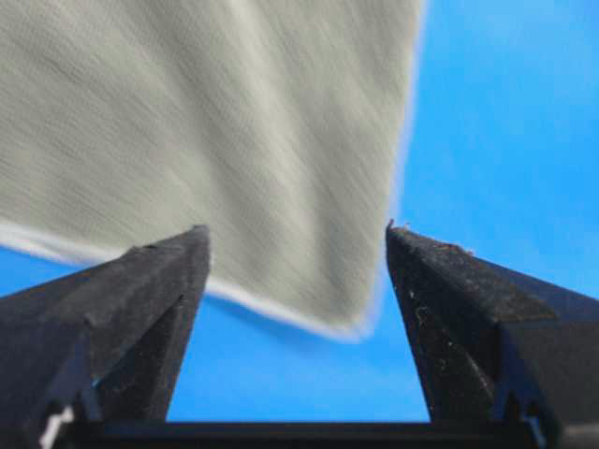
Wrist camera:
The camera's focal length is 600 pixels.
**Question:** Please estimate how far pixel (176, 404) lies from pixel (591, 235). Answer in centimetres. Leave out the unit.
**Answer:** 23.3

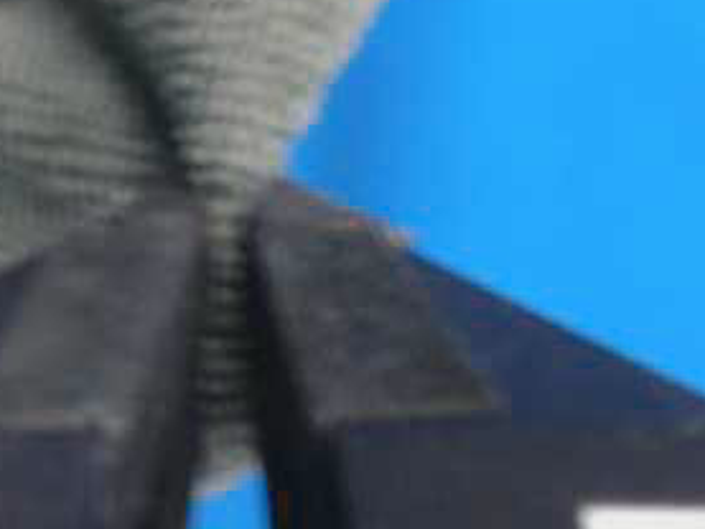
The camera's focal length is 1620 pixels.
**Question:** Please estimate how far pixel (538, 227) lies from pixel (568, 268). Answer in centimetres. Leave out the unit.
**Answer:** 0.7

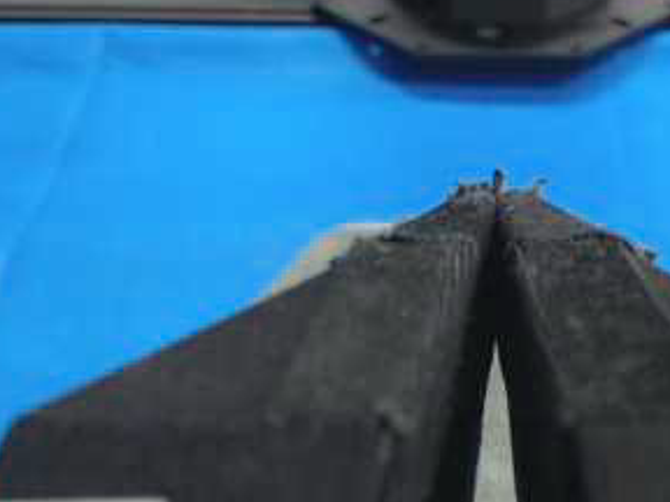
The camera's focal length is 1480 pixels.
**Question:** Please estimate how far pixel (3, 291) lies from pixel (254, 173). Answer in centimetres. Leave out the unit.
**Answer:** 13.7

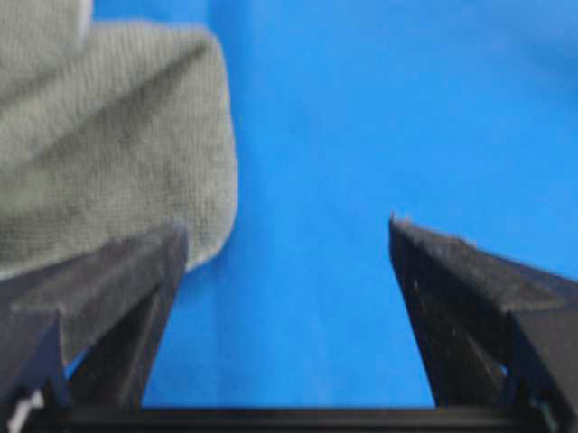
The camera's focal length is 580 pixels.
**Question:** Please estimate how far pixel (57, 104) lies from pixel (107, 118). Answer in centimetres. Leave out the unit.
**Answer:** 1.7

